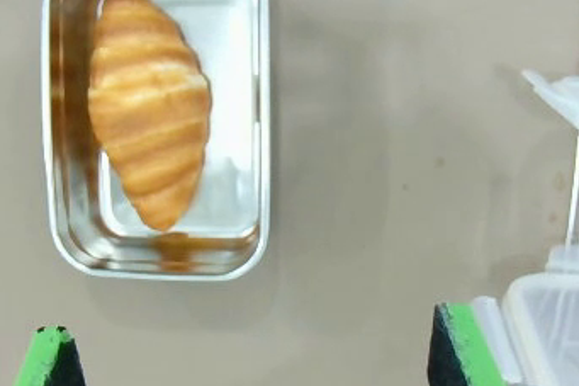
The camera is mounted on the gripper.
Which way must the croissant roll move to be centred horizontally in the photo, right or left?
right

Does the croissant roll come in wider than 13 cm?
no

